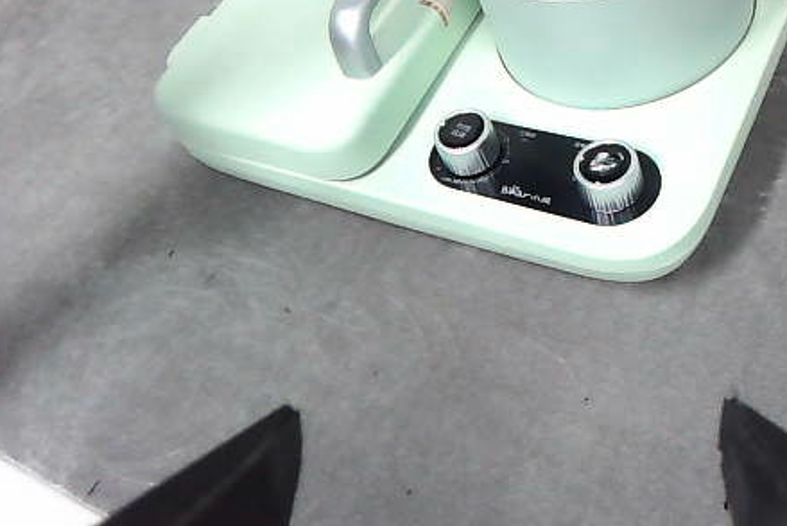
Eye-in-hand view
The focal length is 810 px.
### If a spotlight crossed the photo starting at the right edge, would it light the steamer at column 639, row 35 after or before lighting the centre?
before

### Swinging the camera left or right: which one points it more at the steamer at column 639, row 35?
right

